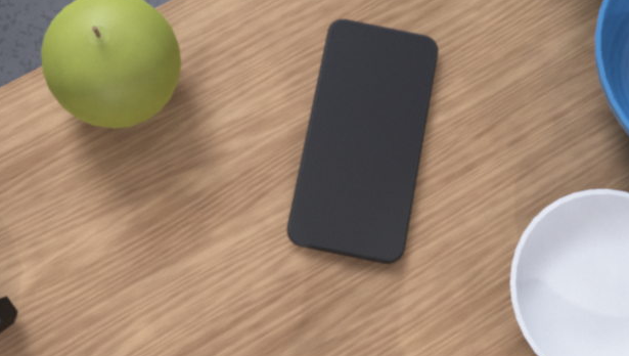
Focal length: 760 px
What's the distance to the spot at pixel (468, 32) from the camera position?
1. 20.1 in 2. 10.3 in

1

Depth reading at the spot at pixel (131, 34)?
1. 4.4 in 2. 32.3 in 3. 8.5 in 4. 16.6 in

4

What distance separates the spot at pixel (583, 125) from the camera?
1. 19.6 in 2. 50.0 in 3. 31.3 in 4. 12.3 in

1

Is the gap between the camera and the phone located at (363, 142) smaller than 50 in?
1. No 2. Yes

2

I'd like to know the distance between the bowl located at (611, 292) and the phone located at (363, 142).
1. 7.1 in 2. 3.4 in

1

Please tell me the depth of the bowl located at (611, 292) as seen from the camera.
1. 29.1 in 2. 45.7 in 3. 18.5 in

3

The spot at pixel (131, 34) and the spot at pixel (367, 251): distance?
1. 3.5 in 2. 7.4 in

2

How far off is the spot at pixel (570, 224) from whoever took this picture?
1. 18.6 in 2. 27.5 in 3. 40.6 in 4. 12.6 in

1

